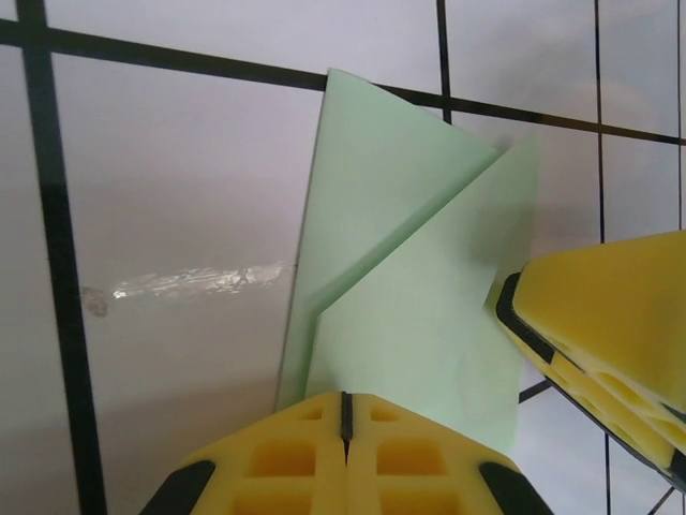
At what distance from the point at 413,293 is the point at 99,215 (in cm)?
7.9

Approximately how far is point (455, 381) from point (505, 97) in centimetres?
9.5

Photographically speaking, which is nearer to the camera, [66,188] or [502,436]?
[66,188]

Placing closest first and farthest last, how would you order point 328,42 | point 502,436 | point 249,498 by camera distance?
point 249,498
point 328,42
point 502,436

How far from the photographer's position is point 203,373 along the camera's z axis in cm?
8.5

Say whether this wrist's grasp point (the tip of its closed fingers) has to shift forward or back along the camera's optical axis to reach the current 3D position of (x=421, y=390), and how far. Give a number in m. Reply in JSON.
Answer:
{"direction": "forward", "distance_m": 0.029}

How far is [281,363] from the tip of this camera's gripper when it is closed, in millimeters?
19

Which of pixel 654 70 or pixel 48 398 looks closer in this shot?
pixel 48 398

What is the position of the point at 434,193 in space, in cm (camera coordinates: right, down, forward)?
(2.7, -1.9, 12.3)

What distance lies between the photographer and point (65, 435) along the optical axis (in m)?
0.07

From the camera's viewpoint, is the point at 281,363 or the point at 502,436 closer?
the point at 281,363

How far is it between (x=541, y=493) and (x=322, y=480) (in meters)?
0.14

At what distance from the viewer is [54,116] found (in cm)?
7.0

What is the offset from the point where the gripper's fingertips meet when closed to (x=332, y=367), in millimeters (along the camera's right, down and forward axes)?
(-3, -8, 10)

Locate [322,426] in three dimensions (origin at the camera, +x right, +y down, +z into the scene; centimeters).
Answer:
(-0.3, 3.0, 7.5)

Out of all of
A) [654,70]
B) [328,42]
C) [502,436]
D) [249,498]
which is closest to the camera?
[249,498]

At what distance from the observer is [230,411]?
89mm

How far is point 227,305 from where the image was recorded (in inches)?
3.47

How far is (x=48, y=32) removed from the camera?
69mm

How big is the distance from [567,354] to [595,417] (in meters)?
0.05

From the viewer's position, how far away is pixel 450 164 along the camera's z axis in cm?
12.7

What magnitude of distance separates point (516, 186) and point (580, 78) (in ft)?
0.22

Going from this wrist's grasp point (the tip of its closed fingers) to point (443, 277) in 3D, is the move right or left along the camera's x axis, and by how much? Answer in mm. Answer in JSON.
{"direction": "right", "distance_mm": 29}

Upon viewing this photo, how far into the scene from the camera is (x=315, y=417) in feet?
0.27

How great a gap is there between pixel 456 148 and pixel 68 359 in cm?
11.1

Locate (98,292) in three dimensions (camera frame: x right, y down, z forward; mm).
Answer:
(-43, 6, 74)

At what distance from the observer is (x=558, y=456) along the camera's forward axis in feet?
0.56
